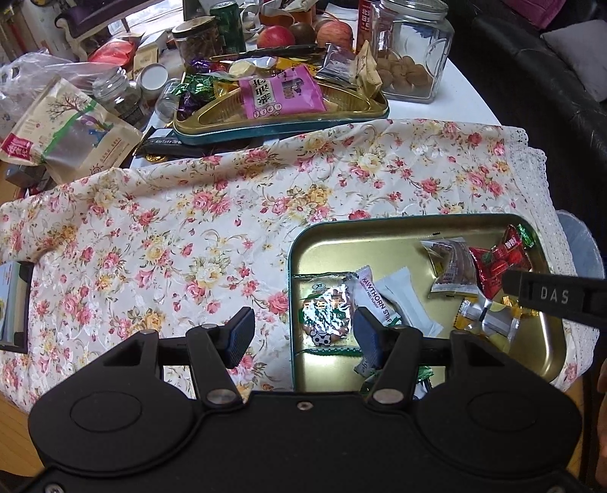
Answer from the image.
Where along the depth axis is the spot at (405, 332), counting from the camera in inches? Answer in JSON. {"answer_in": 4}
Given the spot at (145, 107) and the spot at (433, 191), return the one farther from the camera. Answer in JSON. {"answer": "spot at (145, 107)"}
the spot at (261, 294) vs the spot at (398, 61), which is further away
Answer in JSON. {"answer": "spot at (398, 61)"}
Which one is farther, camera-wise: the spot at (288, 330) or the spot at (100, 202)? Answer in JSON. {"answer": "spot at (100, 202)"}
Please determine how far apart the spot at (433, 191) and the spot at (398, 61) are. Report lengths in inches. Answer in JSON. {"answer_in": 9}
How far is the spot at (405, 332) located from the spot at (261, 294) in inches? Answer in JSON. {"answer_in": 8}
